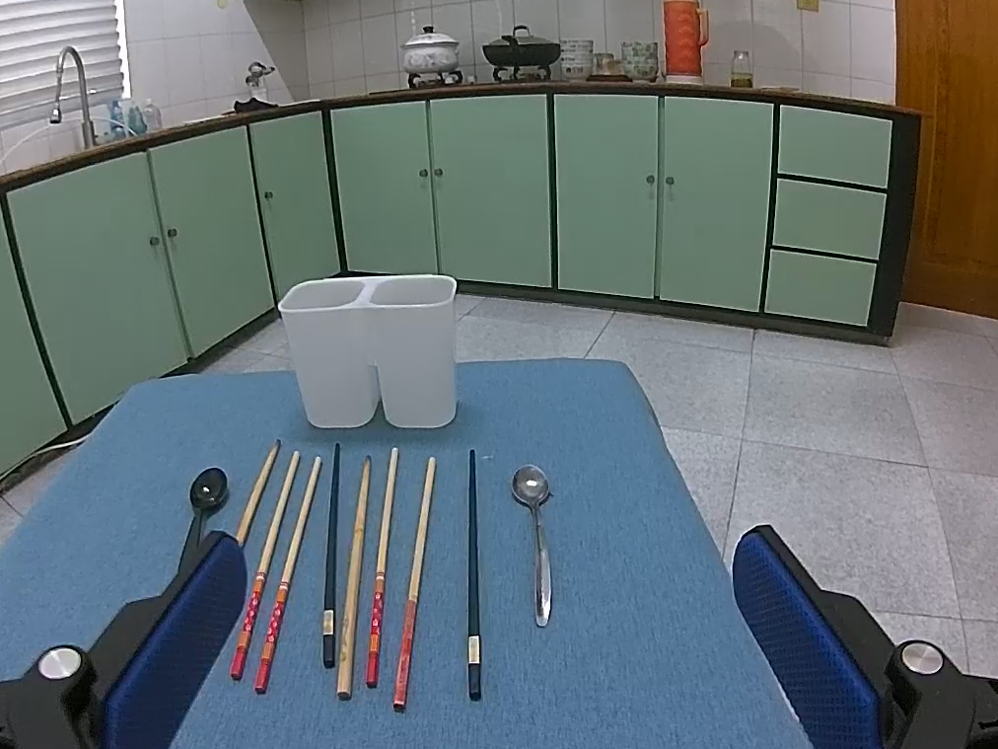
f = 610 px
Question: Which way should I slide the crop box to centre the sink tap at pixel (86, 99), right or left?
Answer: left

Question: Would rotating the camera to the left push the sink tap further from the centre of view?
Answer: no

